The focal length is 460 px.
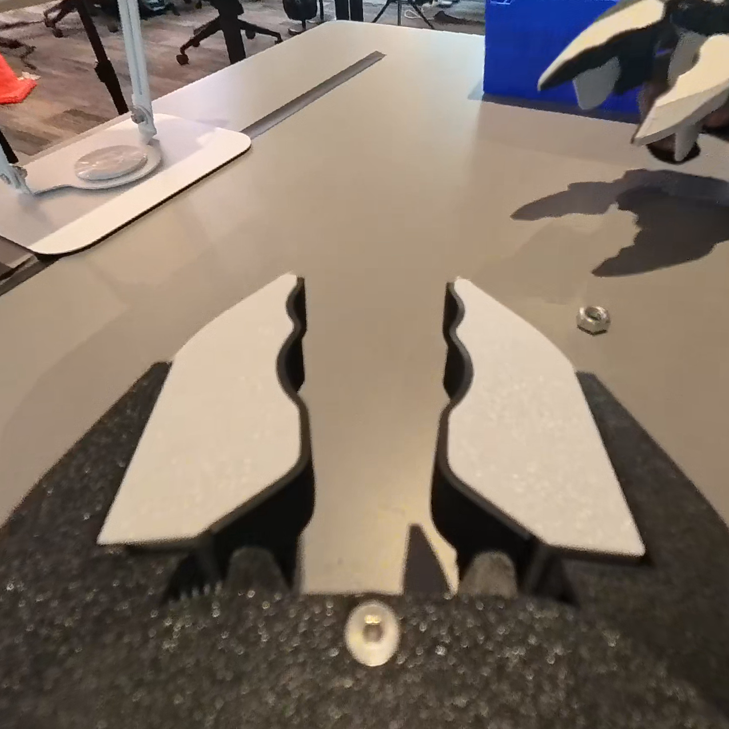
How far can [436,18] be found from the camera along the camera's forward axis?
10.645 ft

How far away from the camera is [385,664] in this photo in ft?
0.167

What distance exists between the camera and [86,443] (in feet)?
0.255

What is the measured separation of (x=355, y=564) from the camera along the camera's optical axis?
0.655ft

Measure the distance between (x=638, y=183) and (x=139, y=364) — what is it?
40.7cm

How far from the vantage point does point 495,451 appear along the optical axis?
3.01 inches

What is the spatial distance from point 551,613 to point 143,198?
1.394 feet

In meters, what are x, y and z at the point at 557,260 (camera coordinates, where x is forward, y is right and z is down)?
(0.314, 0.136, -0.075)

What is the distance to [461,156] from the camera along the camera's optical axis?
415 mm

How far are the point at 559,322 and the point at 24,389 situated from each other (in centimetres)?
31.1

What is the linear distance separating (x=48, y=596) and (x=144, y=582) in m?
0.011

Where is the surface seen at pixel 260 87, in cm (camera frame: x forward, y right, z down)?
(55.2, -13.1, -35.4)

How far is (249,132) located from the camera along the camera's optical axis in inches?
18.44

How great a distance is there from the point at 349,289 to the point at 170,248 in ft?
0.476

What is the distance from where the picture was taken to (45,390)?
0.867ft

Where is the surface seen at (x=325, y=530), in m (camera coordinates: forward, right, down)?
(0.209, -0.017, 0.070)

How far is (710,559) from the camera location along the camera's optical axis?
0.063 m

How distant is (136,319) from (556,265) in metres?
0.282
